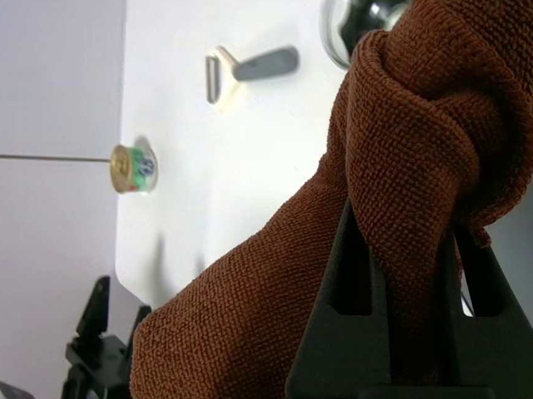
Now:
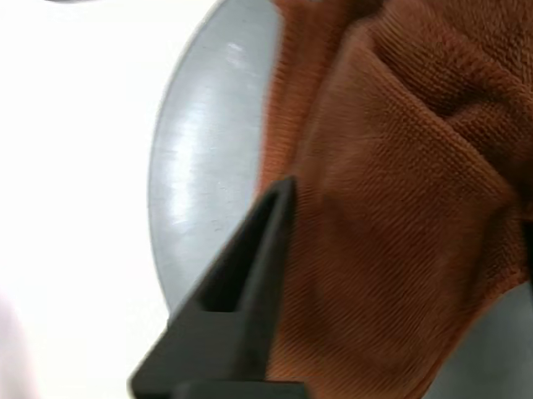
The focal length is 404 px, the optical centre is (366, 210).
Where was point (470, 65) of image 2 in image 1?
moved
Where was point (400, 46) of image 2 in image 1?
moved
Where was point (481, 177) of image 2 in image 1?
moved
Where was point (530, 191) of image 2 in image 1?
moved
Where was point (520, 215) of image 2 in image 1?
moved
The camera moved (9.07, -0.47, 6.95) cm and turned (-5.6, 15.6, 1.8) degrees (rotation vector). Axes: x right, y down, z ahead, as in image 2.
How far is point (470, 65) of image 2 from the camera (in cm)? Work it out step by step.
Same point in image 1: it moved, so can't triangulate
Depth ~ 10.1 cm
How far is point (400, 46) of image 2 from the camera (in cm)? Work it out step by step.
Same point in image 1: it moved, so can't triangulate
Depth ~ 10.6 cm
